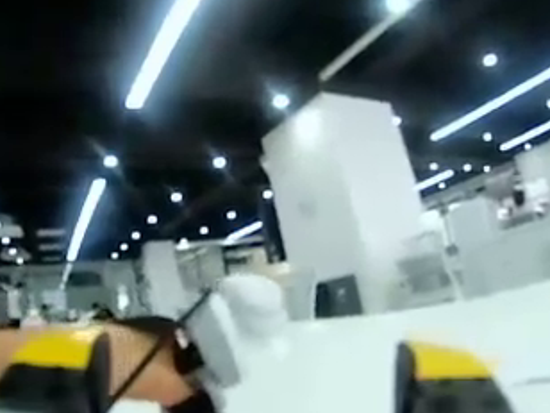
Operator: So how far away from us is point 102,122 in this picture (meters)?
Robot: 3.19 m
Operator: In this picture, how far from the camera is point 11,390 (meters)?
Robot: 0.07 m
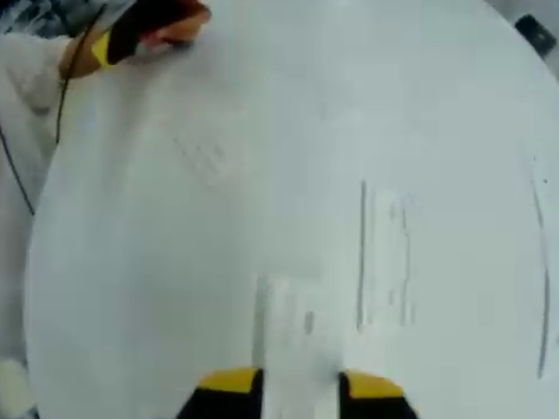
Operator: So how far away from us is point 162,282 in this picture (meters)?
Robot: 0.15 m
Operator: In this picture, how far from the camera is point 457,154 (meters)?
Robot: 0.19 m
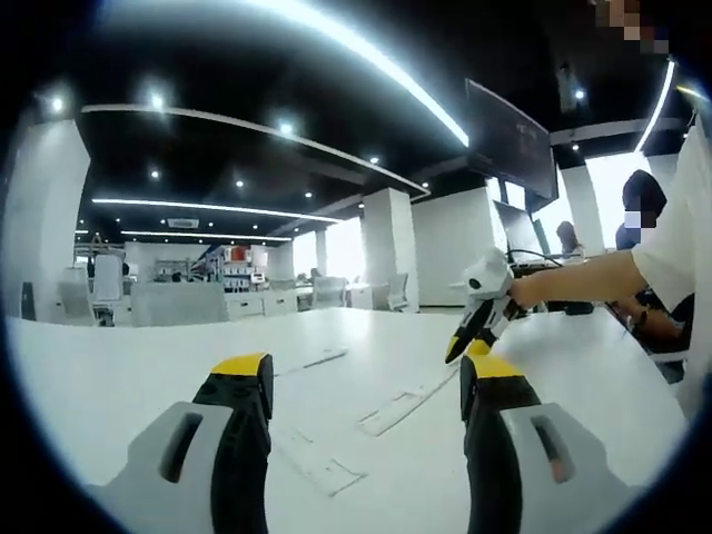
Operator: So how far away from us is point 457,102 in this picture (meters)?
Robot: 2.30 m
Operator: In this picture, how far from the camera is point 236,247 (meters)?
Robot: 5.20 m
